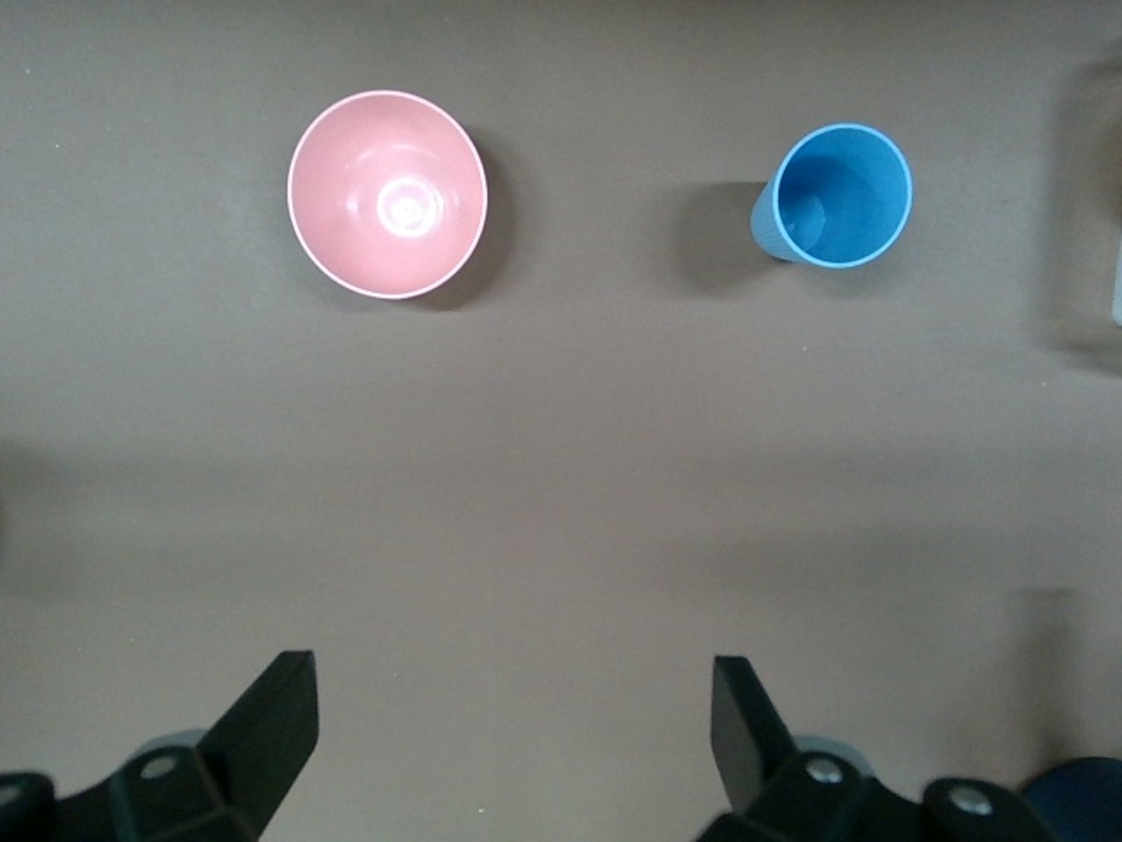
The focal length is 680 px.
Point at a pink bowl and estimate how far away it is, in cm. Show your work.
Location: (388, 183)
Opposite edges: (387, 92), (387, 297)
Apparent span = 297 - 92 = 205 px
True span ≈ 13.7 cm
Depth = focal length · true span / apparent span = 680 · 13.7 / 205 = 45.4 cm
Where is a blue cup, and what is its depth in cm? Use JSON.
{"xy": [831, 209], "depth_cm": 48.6}
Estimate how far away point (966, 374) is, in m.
0.520
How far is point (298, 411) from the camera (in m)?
0.534
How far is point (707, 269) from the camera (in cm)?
51.2
